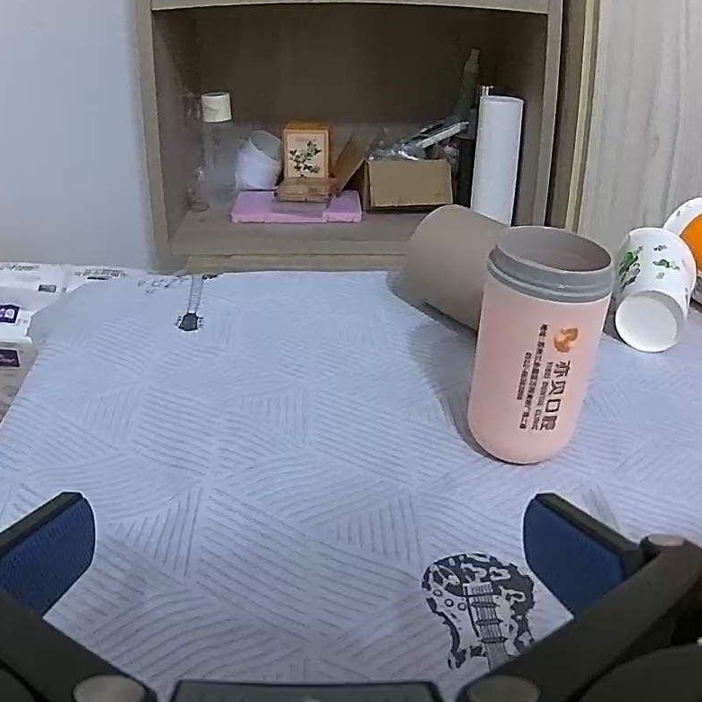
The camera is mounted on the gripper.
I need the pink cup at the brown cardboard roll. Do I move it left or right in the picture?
Left.
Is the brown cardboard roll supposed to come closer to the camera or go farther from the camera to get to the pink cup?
Closer.
